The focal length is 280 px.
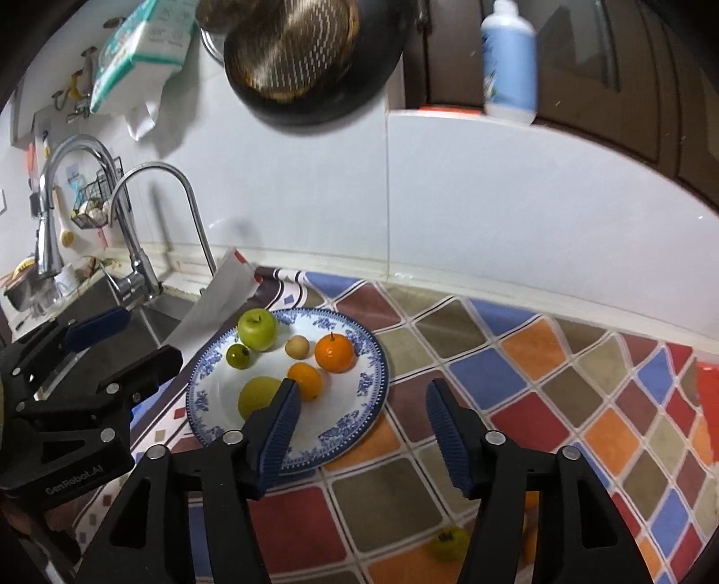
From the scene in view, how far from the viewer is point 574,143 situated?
0.179 meters

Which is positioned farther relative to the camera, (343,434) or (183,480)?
(343,434)

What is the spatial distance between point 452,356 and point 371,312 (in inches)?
4.58

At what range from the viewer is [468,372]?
0.276m

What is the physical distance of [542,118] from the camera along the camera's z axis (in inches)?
8.68

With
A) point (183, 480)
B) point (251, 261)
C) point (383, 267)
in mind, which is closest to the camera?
point (183, 480)

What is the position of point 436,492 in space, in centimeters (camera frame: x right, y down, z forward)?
(5.7, 14.4, 17.9)

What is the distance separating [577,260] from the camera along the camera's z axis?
24.8cm

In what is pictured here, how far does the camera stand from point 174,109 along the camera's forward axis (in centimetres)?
29.4

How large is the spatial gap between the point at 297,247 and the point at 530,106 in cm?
35.3

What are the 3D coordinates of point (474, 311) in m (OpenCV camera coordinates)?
(0.129, 0.003, 0.304)

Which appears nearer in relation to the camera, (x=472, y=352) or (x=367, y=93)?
(x=367, y=93)

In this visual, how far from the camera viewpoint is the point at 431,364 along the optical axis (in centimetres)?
28.9

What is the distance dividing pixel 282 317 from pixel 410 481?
9.80 inches

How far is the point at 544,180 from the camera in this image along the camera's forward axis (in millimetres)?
218

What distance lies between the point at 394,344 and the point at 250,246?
282 millimetres

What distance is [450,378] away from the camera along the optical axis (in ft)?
0.890

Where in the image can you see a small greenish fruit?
(446,543)

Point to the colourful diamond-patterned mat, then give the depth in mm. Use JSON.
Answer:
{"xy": [517, 373], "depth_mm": 267}
